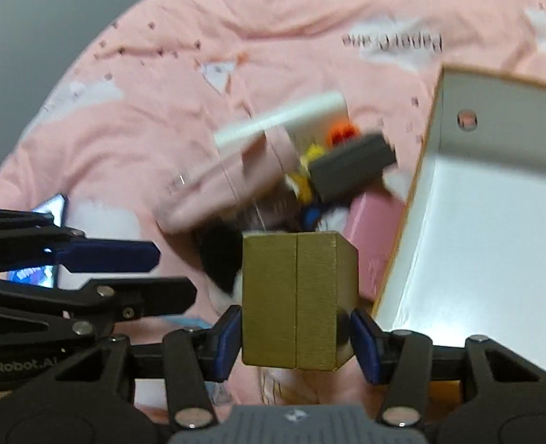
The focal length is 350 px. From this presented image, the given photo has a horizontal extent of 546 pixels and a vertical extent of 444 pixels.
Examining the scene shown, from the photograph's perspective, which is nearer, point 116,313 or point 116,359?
point 116,359

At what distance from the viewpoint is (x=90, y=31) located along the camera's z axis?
1206 mm

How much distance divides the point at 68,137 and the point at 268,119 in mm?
235

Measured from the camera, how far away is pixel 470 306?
0.908 feet

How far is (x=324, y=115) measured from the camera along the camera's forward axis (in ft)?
1.283

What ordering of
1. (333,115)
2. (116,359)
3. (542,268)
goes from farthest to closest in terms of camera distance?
1. (333,115)
2. (542,268)
3. (116,359)

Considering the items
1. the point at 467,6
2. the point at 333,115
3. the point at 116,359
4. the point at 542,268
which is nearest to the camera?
the point at 116,359

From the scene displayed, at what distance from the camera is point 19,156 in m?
0.356

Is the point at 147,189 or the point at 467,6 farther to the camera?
the point at 467,6

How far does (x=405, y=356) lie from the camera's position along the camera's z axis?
79 mm

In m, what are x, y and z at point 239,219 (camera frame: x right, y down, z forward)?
(-0.026, -0.002, 0.272)

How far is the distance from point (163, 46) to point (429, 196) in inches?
19.71

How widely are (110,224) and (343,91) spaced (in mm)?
365

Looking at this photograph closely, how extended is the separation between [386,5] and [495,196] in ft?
1.326

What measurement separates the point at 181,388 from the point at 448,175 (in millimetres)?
379

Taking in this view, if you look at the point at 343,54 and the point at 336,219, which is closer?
the point at 336,219

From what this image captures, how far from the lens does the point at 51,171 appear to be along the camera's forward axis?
342mm

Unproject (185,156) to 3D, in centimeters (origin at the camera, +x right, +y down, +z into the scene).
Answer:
(-9.2, -6.9, 36.0)

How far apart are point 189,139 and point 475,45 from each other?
1.461ft

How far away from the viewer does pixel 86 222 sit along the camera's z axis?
11.33 inches

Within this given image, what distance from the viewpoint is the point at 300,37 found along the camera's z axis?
57.1 cm

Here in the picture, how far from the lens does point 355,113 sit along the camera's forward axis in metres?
0.430

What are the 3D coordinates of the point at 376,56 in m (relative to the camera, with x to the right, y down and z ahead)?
(0.167, -0.274, 0.521)
